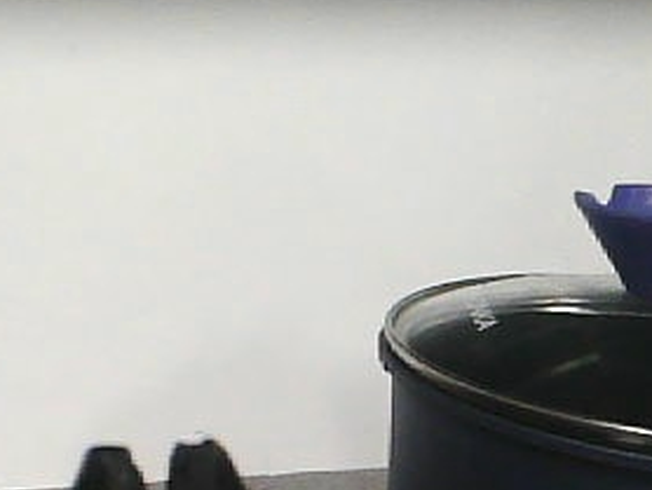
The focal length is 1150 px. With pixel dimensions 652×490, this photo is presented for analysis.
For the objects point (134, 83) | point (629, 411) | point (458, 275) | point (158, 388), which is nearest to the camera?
point (629, 411)

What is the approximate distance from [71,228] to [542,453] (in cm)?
32.2

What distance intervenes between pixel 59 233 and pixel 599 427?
1.107 ft

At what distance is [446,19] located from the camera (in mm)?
613

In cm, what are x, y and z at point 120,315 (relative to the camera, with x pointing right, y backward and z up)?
(-10.5, -58.9, -3.7)

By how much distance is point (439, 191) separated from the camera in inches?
24.85

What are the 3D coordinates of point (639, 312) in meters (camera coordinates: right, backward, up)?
(0.092, -0.366, -0.020)

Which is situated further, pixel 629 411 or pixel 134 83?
pixel 134 83

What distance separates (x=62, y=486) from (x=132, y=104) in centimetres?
20.4

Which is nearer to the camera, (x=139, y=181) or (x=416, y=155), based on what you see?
(x=139, y=181)

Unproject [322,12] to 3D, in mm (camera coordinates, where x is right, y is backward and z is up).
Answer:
(-2, -590, 118)

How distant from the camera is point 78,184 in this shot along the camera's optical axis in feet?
1.86

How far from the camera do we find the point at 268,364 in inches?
24.49

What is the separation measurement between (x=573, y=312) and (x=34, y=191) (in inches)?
11.55

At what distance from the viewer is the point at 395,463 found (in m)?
0.38

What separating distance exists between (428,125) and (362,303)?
0.331 ft

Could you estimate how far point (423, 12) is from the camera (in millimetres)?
608

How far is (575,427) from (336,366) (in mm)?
337

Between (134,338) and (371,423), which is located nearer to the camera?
(134,338)

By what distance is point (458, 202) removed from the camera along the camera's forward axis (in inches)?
25.05

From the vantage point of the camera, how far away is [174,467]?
0.341 feet

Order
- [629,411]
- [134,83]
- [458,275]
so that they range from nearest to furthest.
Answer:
[629,411], [134,83], [458,275]

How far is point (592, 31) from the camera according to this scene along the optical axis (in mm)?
641
